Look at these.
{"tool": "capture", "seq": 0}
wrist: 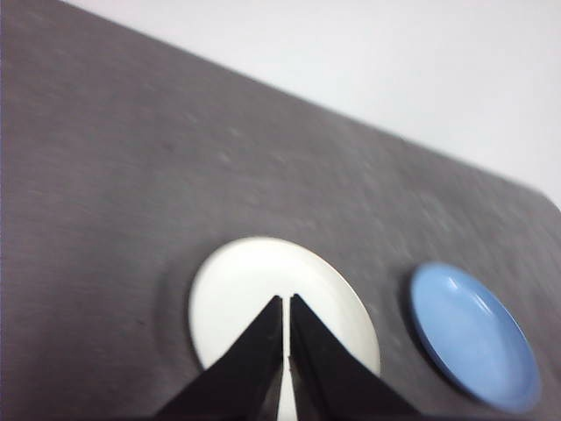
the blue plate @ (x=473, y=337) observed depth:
21.1 inches
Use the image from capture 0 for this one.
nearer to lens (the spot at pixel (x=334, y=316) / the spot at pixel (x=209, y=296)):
the spot at pixel (x=209, y=296)
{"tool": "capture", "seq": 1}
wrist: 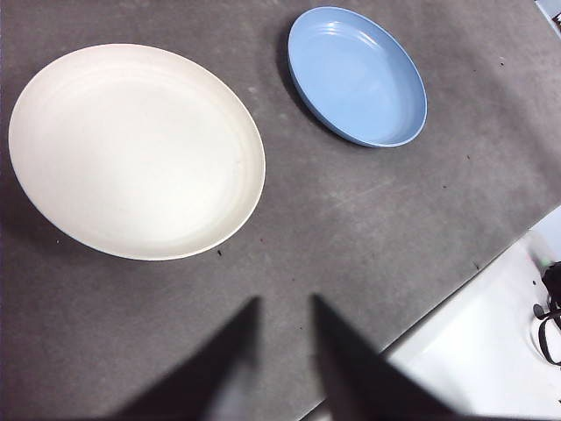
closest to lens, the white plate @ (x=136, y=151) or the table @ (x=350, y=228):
the white plate
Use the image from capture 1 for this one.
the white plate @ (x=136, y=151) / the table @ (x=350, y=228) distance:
8.8 inches
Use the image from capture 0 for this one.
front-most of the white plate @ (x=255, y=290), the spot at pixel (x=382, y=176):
the white plate @ (x=255, y=290)
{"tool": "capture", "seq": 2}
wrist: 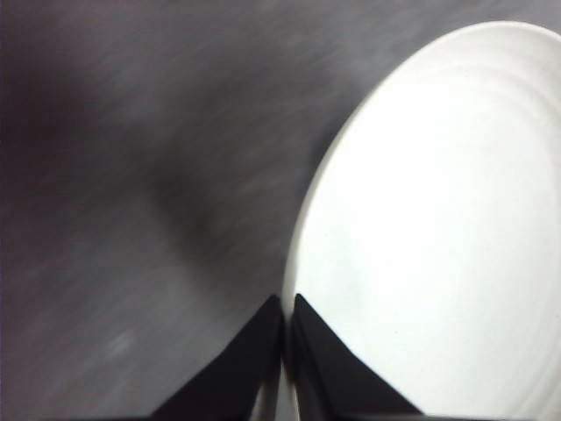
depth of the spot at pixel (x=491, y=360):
7.4 inches
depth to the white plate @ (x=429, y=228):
6.3 inches
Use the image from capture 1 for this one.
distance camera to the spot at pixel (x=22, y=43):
13.4 inches
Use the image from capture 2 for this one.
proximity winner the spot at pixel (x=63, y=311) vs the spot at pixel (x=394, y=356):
the spot at pixel (x=394, y=356)
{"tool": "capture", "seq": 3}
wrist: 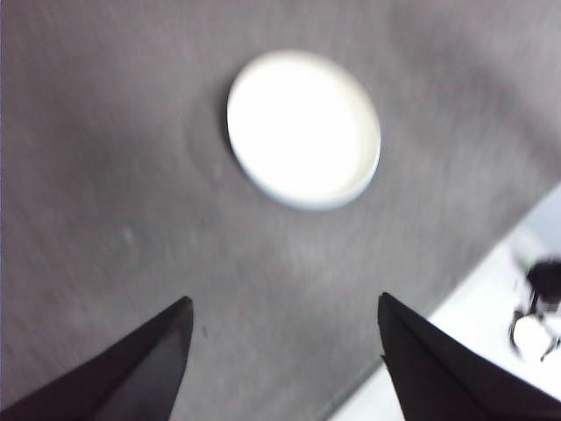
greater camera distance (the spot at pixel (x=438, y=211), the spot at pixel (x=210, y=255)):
the spot at pixel (x=438, y=211)
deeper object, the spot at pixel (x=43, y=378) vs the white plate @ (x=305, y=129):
the white plate @ (x=305, y=129)
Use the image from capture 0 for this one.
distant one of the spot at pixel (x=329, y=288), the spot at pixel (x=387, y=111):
the spot at pixel (x=387, y=111)
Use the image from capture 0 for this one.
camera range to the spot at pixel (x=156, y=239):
15.9 inches
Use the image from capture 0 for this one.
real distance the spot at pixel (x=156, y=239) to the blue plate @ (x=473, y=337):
16.8 inches
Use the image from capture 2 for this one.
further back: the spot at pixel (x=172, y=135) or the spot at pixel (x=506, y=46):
the spot at pixel (x=172, y=135)
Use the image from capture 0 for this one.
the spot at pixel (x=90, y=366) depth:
11.9 inches
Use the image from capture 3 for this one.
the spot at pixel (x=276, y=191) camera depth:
18.8 inches
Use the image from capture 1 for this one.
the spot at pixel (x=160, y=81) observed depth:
14.9 inches
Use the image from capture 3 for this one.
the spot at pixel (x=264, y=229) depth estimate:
18.7 inches
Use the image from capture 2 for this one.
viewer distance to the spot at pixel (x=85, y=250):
9.1 inches
